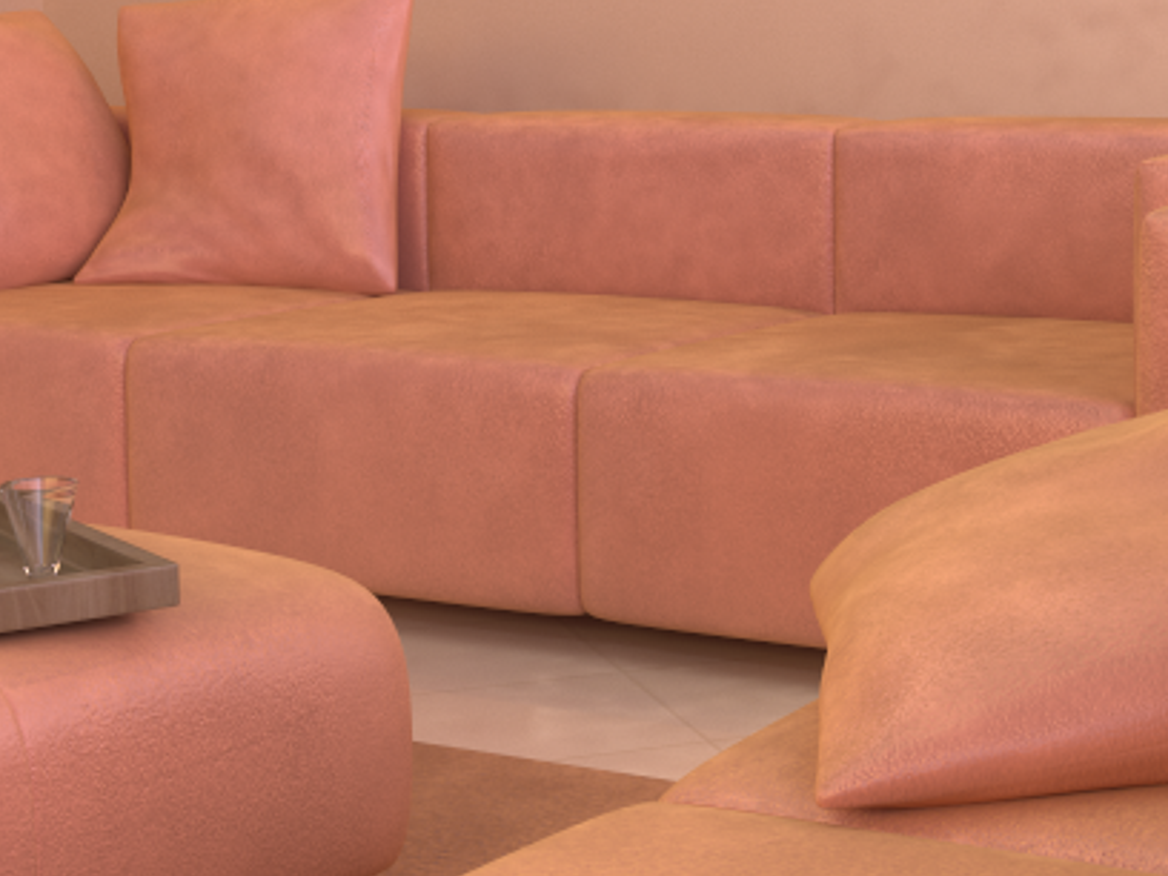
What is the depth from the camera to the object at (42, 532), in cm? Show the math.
Opposite edges: (38, 476), (38, 576)
Real size across the line of sight ~ 8.1 cm
Size in the image = 576 - 476 = 100 px
Focal length ~ 2540 px
Distance = focal length * real size / size in the image = 2540 * 8.1 / 100 = 205.7 cm
